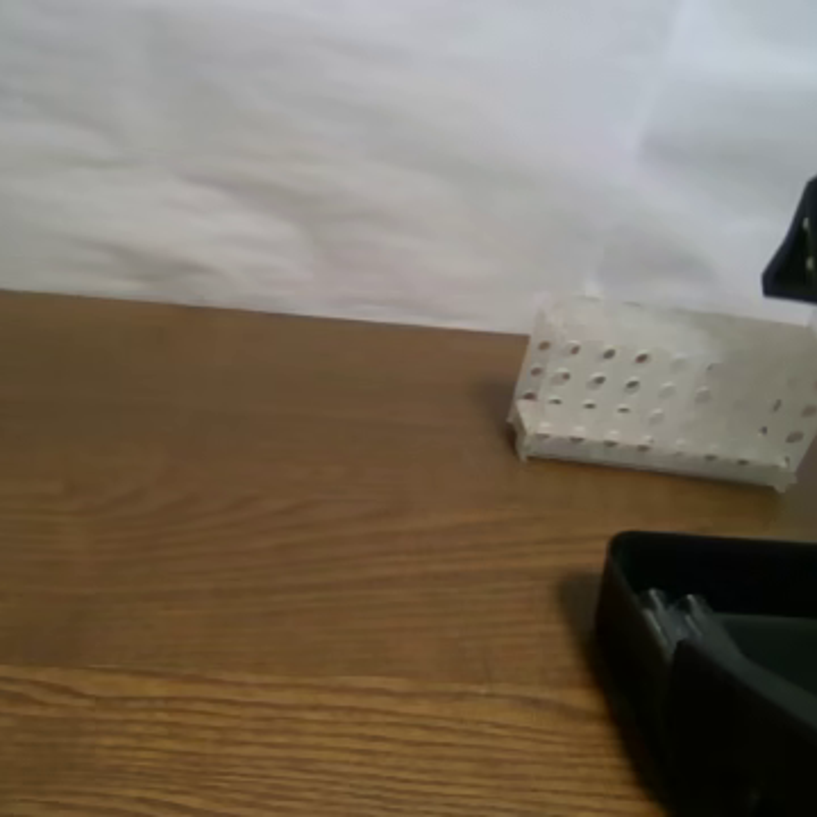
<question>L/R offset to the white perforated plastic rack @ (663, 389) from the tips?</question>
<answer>22.2 cm right, more or less.</answer>
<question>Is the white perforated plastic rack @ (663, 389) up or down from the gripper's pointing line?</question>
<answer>It's down in the gripper's frame.</answer>
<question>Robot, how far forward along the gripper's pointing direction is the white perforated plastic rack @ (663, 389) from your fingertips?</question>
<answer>35.9 cm or so.</answer>
